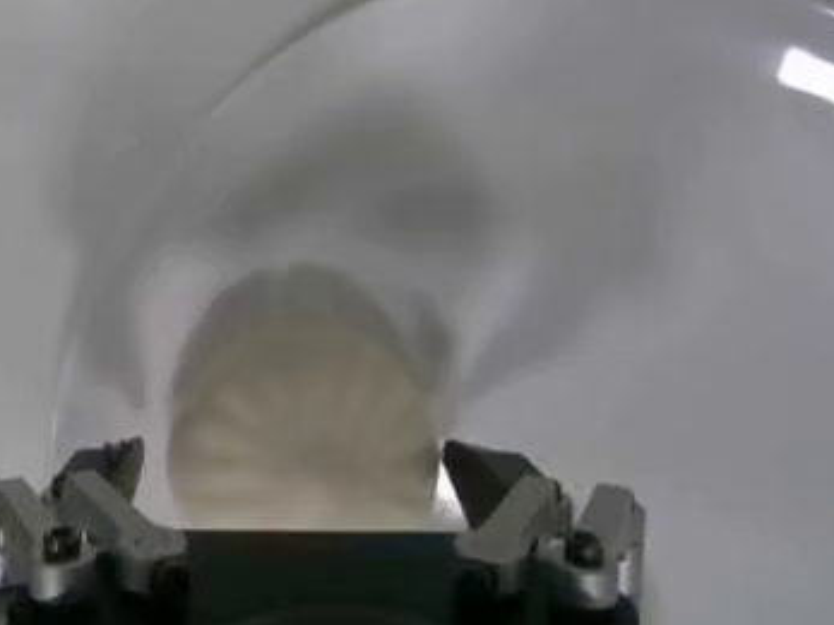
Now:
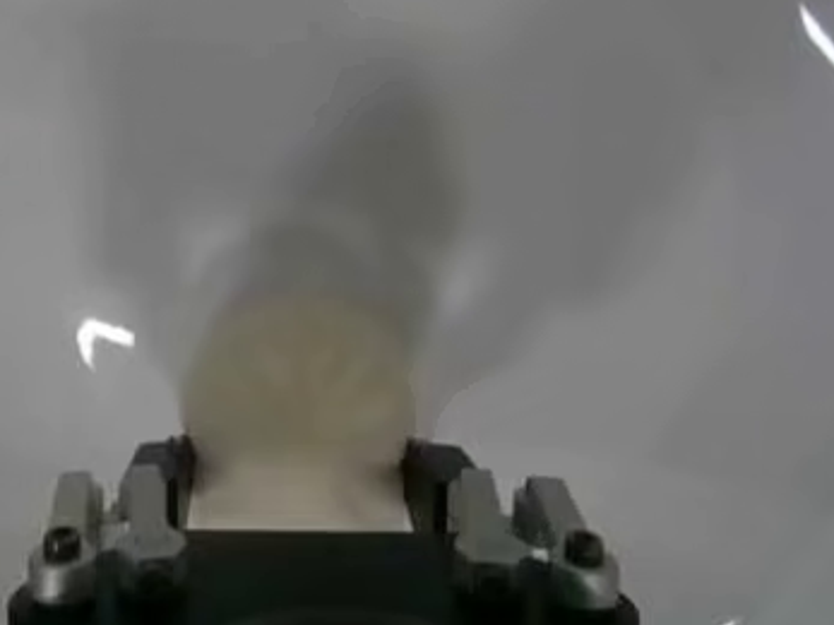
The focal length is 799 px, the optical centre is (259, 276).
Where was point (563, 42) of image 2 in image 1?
[733, 298]
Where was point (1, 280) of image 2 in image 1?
hidden
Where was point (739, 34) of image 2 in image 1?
out of view
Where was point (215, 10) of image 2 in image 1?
[398, 295]
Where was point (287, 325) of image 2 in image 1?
hidden
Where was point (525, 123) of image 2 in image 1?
[703, 376]
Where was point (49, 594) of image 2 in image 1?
on the gripper
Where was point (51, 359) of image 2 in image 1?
out of view
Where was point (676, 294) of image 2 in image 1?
out of view
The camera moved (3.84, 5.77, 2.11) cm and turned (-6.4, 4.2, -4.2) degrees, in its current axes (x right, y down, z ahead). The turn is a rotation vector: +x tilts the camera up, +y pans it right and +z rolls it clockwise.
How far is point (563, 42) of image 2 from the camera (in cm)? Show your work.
In image 1: (733, 298)
Lens distortion: small
With the camera's turn undone = (733, 298) rotated by (6.4, -4.2, 4.2) degrees = (658, 241)
Shift in y = 241 - 42 = 199 px
Pixels from centre = 241 - 276 = -35 px
Depth = (focal length * move down - pixels from centre * move ahead) / shift = (799 * 5.77 - (-35) * 2.11) / 199 = (4610.23 - (-73.85)) / 199 = 4684.08 / 199 = 23.5 cm
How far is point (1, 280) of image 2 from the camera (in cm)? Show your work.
In image 1: hidden, so can't triangulate
Depth: about 23.8 cm
